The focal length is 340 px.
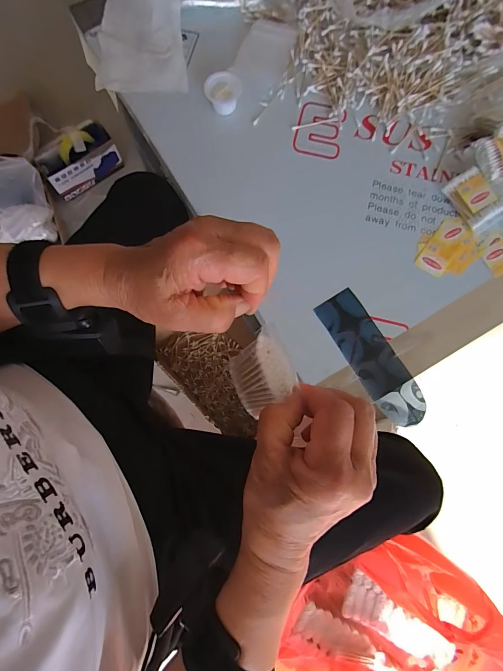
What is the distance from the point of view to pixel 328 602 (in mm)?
580

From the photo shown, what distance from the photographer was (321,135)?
532 millimetres

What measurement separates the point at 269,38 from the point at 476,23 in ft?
0.98

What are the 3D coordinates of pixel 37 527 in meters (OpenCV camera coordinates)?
(-0.100, 0.091, 0.150)

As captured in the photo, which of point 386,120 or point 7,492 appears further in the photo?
point 386,120

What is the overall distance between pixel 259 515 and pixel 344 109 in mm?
575

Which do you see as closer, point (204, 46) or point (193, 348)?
point (204, 46)

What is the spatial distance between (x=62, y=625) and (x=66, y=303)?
0.627 ft

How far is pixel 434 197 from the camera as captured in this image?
19.99 inches

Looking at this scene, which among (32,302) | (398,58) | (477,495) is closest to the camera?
(32,302)

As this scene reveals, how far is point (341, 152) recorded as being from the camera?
1.730 feet

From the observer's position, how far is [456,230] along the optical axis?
0.49 m

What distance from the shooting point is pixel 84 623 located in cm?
14.3

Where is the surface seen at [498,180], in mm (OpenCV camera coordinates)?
(338, -209, 493)

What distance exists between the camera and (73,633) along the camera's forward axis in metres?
0.14

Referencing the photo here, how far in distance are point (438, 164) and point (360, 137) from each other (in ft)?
0.39

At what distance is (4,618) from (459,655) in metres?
0.82

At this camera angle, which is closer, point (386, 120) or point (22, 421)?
point (22, 421)

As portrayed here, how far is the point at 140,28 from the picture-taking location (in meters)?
0.56

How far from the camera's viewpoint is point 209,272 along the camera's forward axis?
0.20m

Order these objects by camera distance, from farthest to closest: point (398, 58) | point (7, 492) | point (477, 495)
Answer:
point (477, 495) > point (398, 58) > point (7, 492)

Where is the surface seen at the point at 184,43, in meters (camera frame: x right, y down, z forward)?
(-0.107, -0.457, 0.572)

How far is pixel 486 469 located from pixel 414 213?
72.3cm
